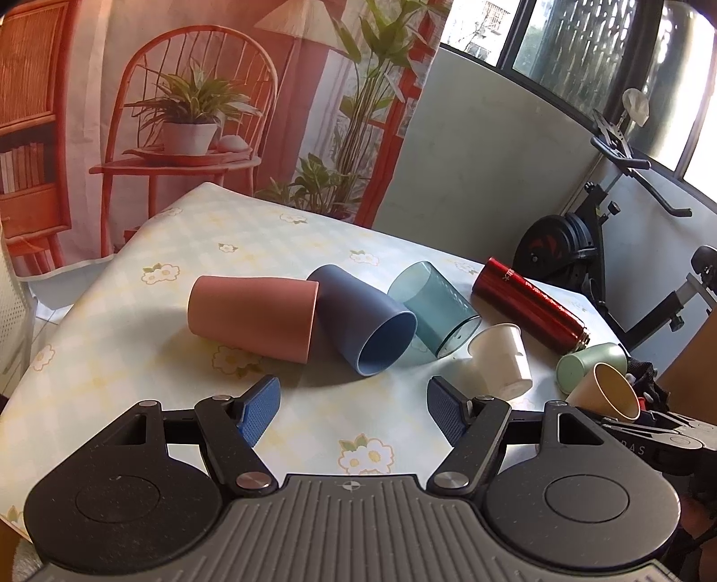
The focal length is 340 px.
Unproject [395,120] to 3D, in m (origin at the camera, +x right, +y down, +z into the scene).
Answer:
(0.147, -0.603, 0.988)

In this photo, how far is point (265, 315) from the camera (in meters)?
0.255

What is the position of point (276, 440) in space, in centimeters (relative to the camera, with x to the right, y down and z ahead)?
(-5.7, 10.4, 23.5)

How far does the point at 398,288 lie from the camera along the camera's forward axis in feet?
1.200

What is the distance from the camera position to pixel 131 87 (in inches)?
19.90

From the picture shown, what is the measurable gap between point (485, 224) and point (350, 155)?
0.866 m

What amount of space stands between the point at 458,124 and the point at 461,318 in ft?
4.162

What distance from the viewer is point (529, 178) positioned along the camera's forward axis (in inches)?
54.59

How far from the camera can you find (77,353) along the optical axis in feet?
0.717

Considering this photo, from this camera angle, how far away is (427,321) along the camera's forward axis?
0.344 meters

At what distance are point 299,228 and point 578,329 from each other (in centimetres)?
44.9

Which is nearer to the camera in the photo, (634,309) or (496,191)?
(634,309)

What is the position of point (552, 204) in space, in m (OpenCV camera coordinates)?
(1.038, -0.506, 1.455)

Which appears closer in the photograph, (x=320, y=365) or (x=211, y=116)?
(x=320, y=365)

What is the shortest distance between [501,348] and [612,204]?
1.125 meters

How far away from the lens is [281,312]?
0.839 feet

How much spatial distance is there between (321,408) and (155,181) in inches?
29.37

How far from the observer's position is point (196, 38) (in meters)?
0.513

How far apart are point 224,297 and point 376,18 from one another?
0.925 metres

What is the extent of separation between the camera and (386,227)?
61.72 inches

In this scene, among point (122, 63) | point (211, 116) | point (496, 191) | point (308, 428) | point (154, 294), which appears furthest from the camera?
point (496, 191)

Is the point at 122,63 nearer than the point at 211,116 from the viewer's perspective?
Yes

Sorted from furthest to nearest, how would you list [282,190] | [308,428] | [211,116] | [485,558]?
[282,190] → [211,116] → [308,428] → [485,558]
